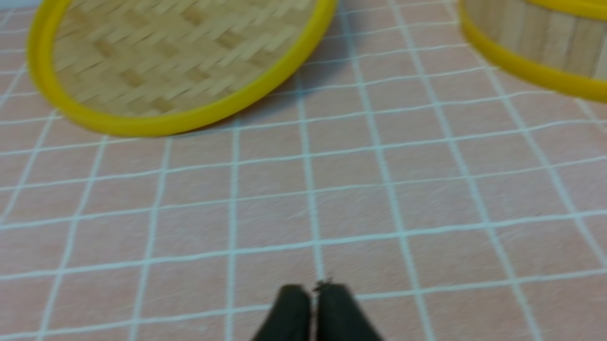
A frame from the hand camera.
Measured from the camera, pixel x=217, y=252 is 31.0 centimeters away.
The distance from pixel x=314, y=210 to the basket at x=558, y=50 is 20.3 centimeters.
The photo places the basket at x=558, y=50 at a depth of 38.3 centimeters.
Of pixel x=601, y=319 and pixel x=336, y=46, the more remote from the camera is pixel x=336, y=46.
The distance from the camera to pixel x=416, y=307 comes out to 27.2 centimeters.
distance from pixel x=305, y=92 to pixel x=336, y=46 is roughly 7.0 centimeters
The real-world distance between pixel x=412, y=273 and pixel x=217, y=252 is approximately 10.7 centimeters.
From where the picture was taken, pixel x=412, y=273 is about 28.8 centimeters away.
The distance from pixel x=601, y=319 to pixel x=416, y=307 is 8.4 centimeters.
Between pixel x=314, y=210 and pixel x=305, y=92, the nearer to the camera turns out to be pixel x=314, y=210.
